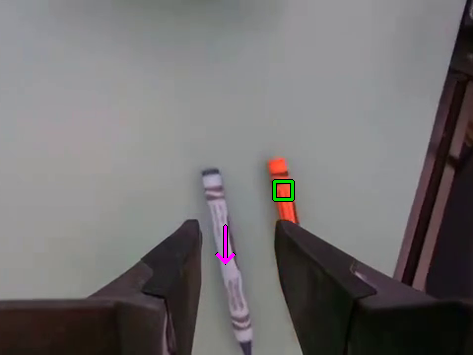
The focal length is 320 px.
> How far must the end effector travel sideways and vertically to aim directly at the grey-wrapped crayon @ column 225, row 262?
2 millimetres to the left, 39 millimetres down
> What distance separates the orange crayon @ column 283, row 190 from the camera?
Approx. 159 millimetres
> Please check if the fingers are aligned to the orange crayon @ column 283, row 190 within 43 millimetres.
Yes
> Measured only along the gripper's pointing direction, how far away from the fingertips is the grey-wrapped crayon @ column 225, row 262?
Approx. 41 millimetres
